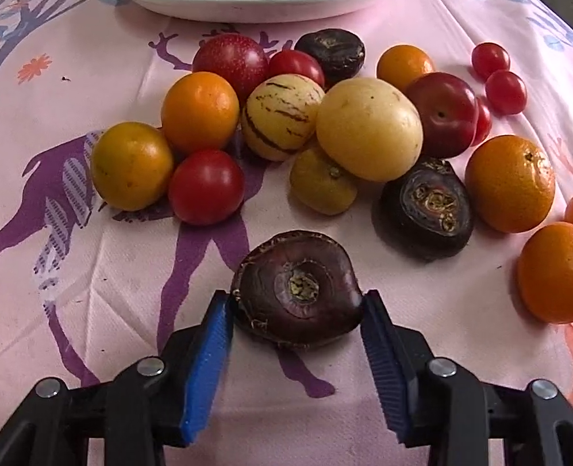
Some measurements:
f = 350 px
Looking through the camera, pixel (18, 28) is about 23.4cm away.
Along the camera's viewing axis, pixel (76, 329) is 12.1cm out.
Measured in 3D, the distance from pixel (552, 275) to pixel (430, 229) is 5.7cm.
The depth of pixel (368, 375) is 11.9cm.
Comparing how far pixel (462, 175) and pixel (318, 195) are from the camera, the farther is pixel (462, 175).
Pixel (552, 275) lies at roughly 11.2cm from the camera.
